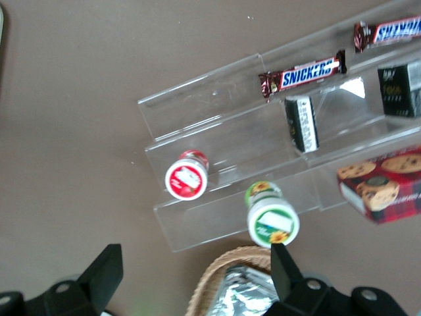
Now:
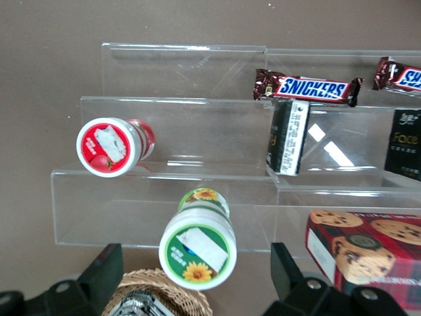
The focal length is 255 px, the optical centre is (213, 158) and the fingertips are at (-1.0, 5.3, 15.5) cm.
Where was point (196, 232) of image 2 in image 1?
[268, 214]
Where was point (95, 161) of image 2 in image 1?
[182, 192]
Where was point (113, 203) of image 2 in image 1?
[201, 213]
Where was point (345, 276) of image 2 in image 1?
[370, 208]
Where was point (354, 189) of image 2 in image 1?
[365, 143]
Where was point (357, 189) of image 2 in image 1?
[367, 142]
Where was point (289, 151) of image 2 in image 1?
[307, 134]
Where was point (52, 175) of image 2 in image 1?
[155, 209]
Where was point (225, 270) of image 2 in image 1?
[294, 230]
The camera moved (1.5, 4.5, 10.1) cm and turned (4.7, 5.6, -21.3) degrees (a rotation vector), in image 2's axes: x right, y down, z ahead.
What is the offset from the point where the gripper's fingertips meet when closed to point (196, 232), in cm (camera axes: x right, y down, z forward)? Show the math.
In image 1: (268, 214)
Lens distortion: small
Without the rotation = (268, 214) rotated by (-4.7, -5.6, 21.3) degrees = (216, 247)
Shift in x = 216 - 196 = 20 px
Pixels from centre = 216 - 213 = 3 px
Depth = (focal length * move right - pixels from centre * move ahead) / shift = (255 * 1.5 - 3 * 10.1) / 20 = (382.5 - 30.3) / 20 = 352.2 / 20 = 17.6 cm
Right of the camera = (x - centre x) * depth / focal length = (196 - 213) * 17.6 / 255 = -1.2 cm
Down from the camera = (y - centre y) * depth / focal length = (232 - 158) * 17.6 / 255 = 5.1 cm
Offset = (right, down, depth) - fingertips = (-1.2, 5.1, 17.6) - (-1.0, 5.3, 15.5) = (-0.2, -0.2, 2.1) cm
Between the fingers? no
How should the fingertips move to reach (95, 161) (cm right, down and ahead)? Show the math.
In image 1: (182, 192)
Lens distortion: small
Without the rotation = (182, 192) rotated by (-4.7, -5.6, 21.3) degrees = (142, 195)
Shift in x = 142 - 95 = 47 px
Pixels from centre = 142 - 213 = -71 px
Depth = (focal length * move right - pixels from centre * move ahead) / shift = (255 * 1.5 - (-71) * 10.1) / 47 = (382.5 - (-717.1)) / 47 = 1099.6 / 47 = 23.4 cm
Right of the camera: about -11.0 cm
Down from the camera: about 0.3 cm
Offset = (right, down, depth) - fingertips = (-11.0, 0.3, 23.4) - (-1.0, 5.3, 15.5) = (-10.0, -5.0, 7.9) cm
Between the fingers? no
